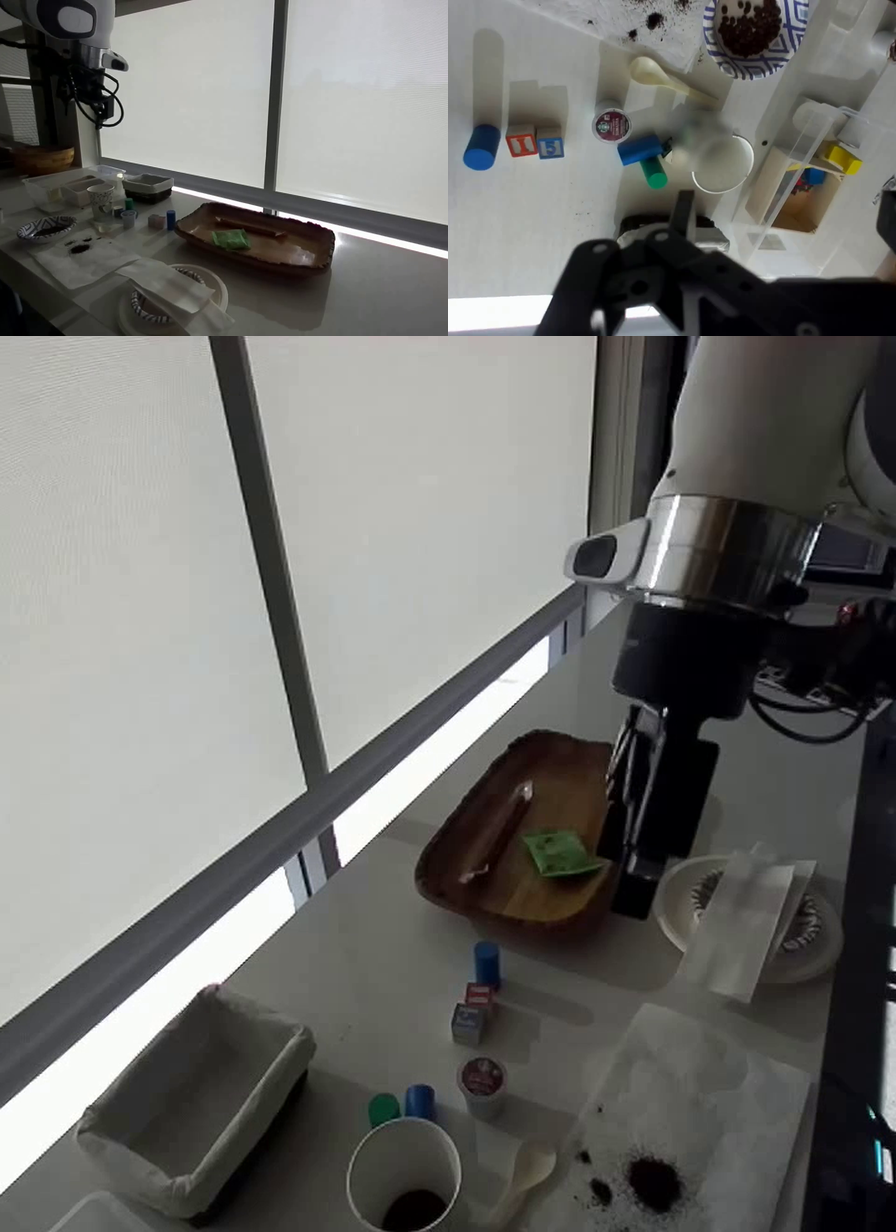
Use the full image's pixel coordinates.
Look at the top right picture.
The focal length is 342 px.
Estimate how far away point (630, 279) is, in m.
0.10
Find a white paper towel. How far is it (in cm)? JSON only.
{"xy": [574, 14], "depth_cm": 39.6}
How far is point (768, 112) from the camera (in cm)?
56.6
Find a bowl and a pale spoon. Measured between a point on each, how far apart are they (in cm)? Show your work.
Bowl: pixel (793, 33), depth ≈ 47.5 cm
Pale spoon: pixel (653, 74), depth ≈ 45.7 cm
Gap in the image plane ≈ 20.0 cm
Depth gap = 47.5 - 45.7 = 1.8 cm
Distance = √(gap in the image plane² + depth gap²) = √(20.0² + 1.8²) = 20.1 cm
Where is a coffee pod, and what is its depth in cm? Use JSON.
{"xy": [611, 126], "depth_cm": 43.5}
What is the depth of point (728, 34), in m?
0.46
